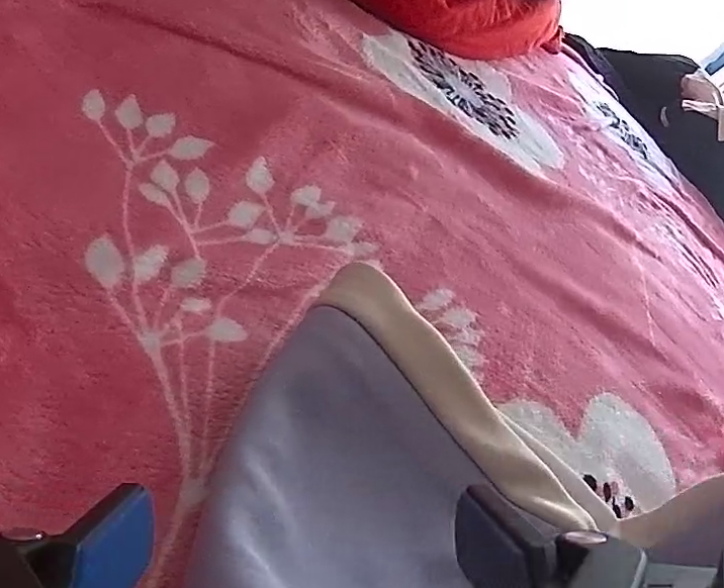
measured depth of point (699, 443)	46.4 cm
depth to point (71, 326)	21.0 cm
point (682, 580) distance from viewpoint	9.3 cm
point (13, 173) or point (344, 193) in front	point (13, 173)
